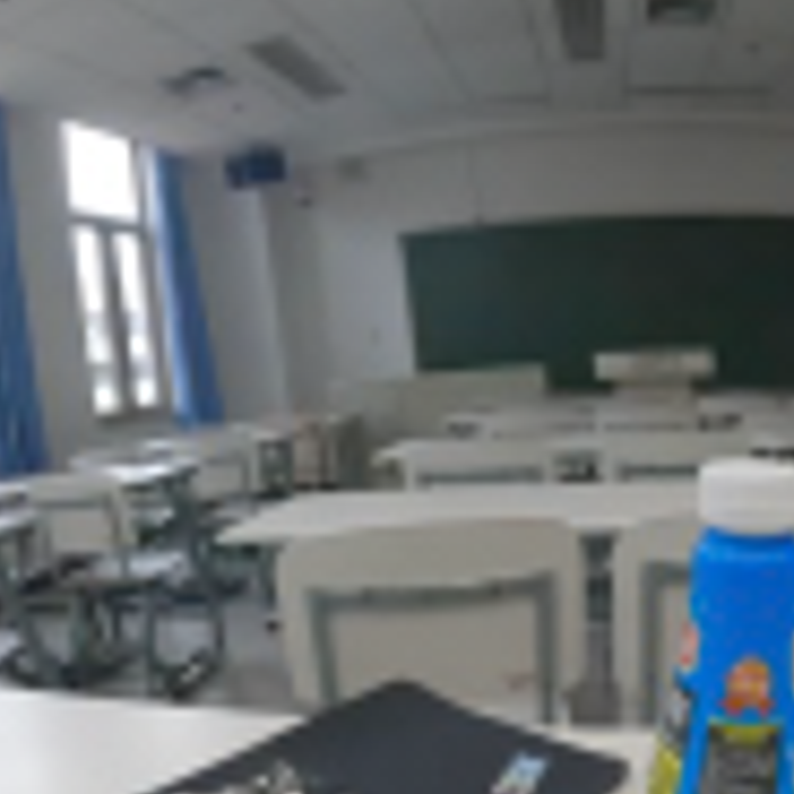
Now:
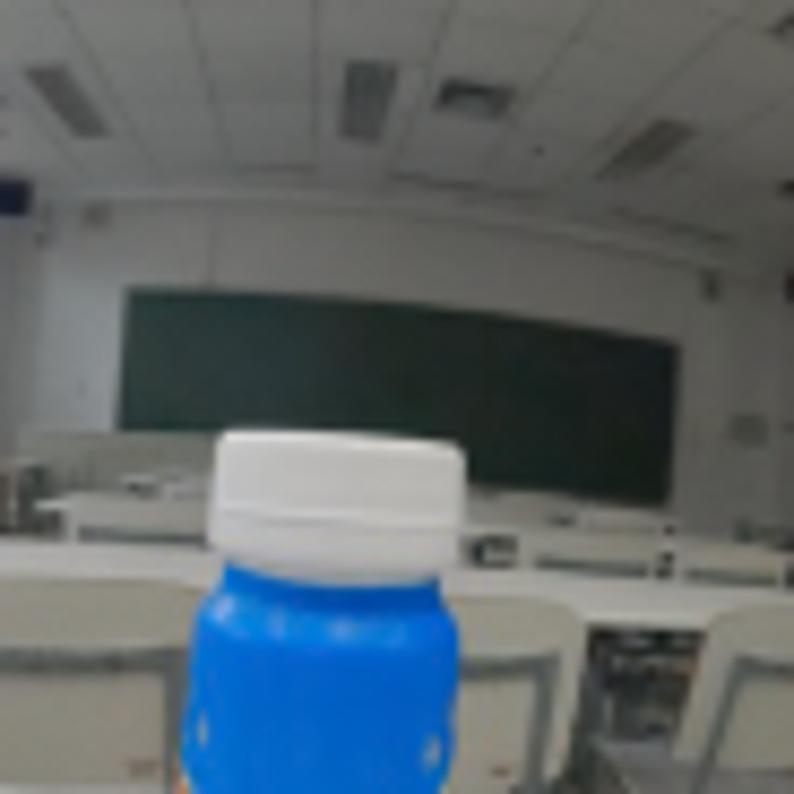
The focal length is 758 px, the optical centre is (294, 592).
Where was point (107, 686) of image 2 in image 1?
[487, 613]
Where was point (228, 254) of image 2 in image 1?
[489, 187]
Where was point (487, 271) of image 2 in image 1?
[738, 172]
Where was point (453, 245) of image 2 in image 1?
[700, 150]
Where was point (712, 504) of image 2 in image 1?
out of view
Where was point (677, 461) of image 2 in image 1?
out of view
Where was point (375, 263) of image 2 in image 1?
[631, 176]
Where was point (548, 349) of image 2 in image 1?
out of view
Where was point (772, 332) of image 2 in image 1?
out of view
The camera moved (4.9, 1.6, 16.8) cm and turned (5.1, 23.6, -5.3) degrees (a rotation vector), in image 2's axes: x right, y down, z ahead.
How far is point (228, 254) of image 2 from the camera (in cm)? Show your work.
Match in image 1: (489, 187)
Lens distortion: too large to triangulate
Estimated depth ≈ 615.5 cm
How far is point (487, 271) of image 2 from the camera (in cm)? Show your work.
Match in image 1: (738, 172)
Lens distortion: too large to triangulate
Estimated depth ≈ 628.6 cm
